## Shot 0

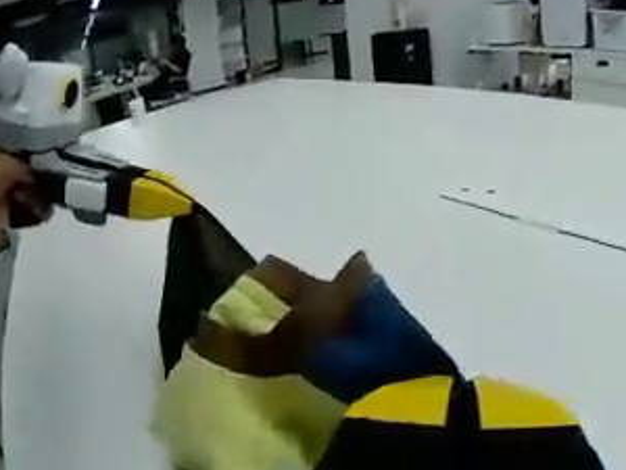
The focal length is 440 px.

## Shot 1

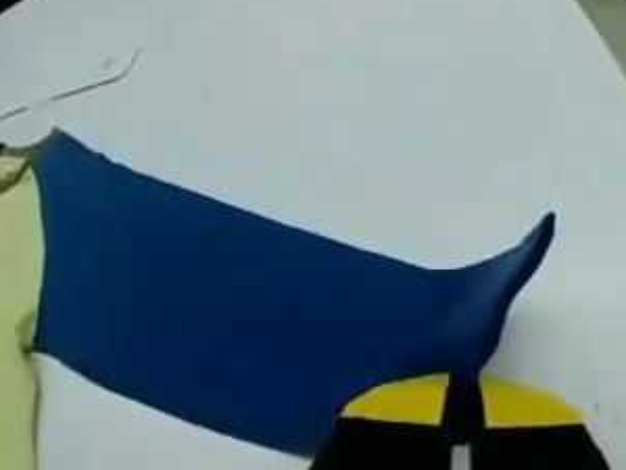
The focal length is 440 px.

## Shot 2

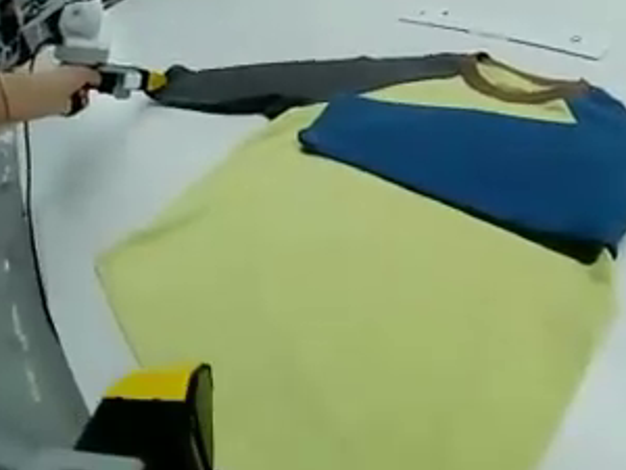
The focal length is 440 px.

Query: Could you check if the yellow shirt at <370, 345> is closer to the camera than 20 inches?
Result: yes
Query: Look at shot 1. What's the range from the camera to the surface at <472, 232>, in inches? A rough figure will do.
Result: approx. 9 inches
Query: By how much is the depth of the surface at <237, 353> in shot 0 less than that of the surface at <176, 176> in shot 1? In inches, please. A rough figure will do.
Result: 5 inches
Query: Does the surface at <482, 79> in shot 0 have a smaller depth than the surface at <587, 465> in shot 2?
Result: no
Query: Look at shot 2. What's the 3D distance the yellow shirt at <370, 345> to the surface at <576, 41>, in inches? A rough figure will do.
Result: approx. 17 inches
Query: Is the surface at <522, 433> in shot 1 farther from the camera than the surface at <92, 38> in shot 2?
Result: no
